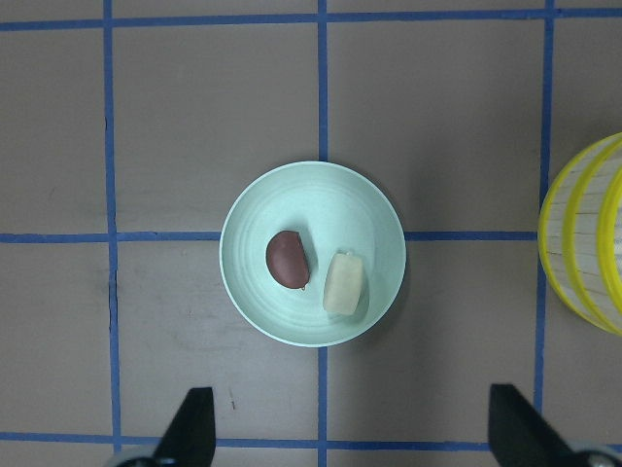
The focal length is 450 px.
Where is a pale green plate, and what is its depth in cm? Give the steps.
Location: (321, 199)
Endpoints: (220, 253), (405, 253)
Apparent span = 405 - 220 = 185 px
Actual span ~ 20.0 cm
Depth = focal length * actual span / apparent span = 450 * 20.0 / 185 = 48.6 cm
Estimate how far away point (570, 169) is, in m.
0.45
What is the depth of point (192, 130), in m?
0.51
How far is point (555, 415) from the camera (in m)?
0.50
